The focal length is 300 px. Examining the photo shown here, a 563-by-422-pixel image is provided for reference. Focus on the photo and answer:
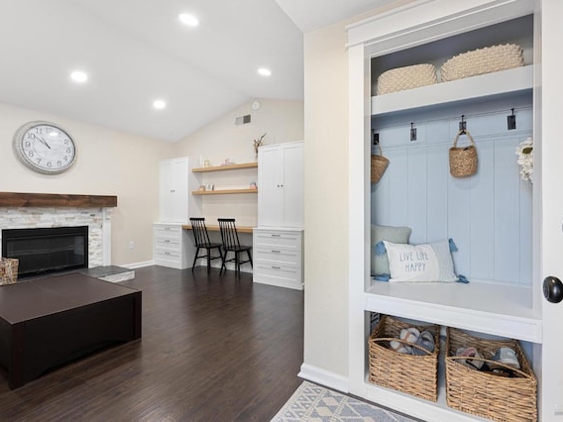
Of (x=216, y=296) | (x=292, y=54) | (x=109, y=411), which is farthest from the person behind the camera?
(x=216, y=296)

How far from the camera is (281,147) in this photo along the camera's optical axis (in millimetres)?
4596

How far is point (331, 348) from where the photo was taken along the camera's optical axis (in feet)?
6.29

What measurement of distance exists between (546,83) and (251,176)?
14.1 ft

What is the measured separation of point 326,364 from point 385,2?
7.11 ft

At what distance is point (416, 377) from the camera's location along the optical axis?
169 centimetres

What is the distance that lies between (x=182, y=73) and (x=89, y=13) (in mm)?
1300

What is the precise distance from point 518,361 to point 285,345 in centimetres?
151

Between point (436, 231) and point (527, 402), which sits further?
point (436, 231)

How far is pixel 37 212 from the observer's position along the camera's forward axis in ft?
14.1

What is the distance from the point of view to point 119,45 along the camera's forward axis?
11.3 ft

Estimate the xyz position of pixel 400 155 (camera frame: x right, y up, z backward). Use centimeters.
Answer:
(87, 41, -223)

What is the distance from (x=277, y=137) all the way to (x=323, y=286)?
3531mm

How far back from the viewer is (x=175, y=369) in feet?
6.87

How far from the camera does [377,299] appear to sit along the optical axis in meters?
1.75

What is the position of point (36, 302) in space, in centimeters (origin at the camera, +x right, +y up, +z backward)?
(-185, -69, -222)

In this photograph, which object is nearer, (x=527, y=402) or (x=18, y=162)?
(x=527, y=402)

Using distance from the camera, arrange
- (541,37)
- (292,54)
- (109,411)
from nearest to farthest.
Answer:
(541,37) → (109,411) → (292,54)

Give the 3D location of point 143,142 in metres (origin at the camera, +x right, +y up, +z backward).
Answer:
(-2.64, 1.31, -5.67)

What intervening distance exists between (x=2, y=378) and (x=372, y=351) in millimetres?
2380

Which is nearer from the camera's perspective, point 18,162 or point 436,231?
point 436,231

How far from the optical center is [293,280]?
14.1ft

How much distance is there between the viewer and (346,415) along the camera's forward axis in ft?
5.37
